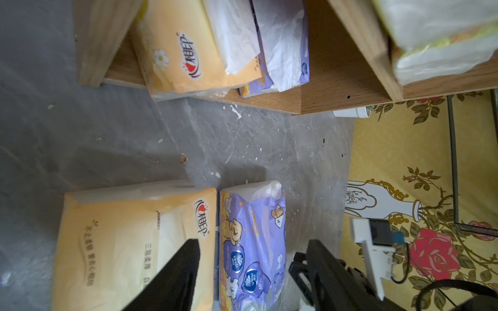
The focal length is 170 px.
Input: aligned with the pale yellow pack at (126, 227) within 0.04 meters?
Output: no
